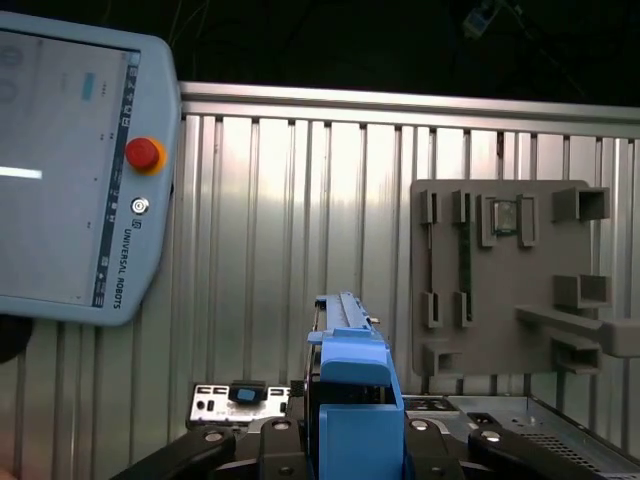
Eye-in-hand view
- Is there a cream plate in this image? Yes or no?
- No.
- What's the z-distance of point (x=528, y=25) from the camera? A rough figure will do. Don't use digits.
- Fifty-two inches.
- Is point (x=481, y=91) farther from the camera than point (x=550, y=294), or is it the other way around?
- Point (x=481, y=91).
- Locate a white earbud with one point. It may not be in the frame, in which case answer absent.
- absent
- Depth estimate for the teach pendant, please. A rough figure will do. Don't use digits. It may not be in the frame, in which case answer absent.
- Fifteen inches.
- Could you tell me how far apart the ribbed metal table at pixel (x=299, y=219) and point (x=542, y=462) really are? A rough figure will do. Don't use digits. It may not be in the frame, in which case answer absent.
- Fourteen inches.
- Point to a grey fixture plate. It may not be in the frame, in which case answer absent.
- (x=501, y=279)
